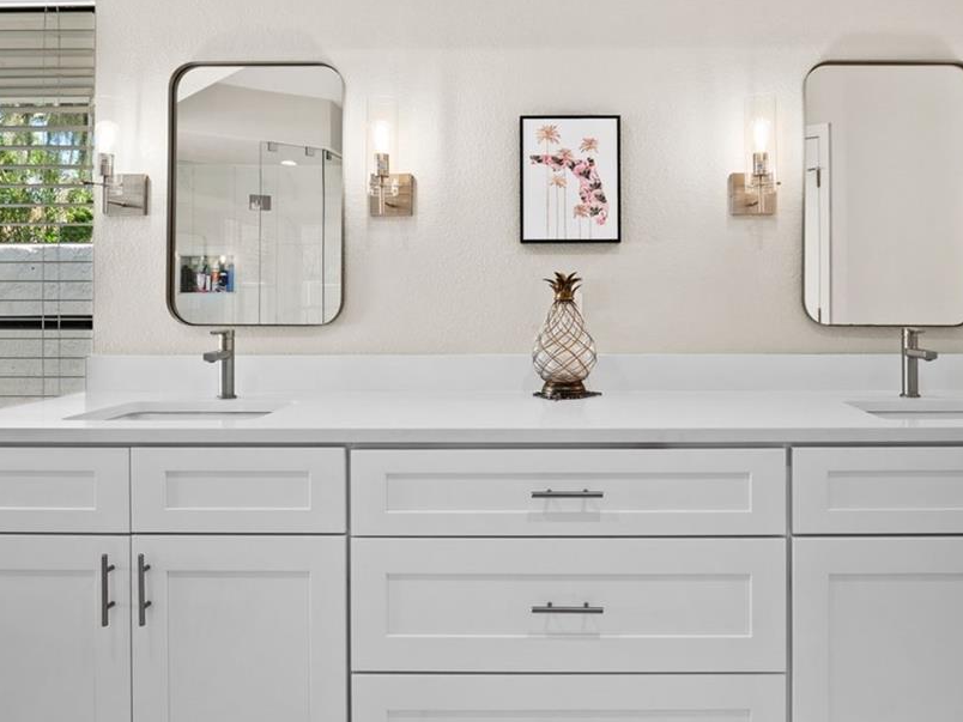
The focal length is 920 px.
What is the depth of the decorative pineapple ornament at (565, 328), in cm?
241.8
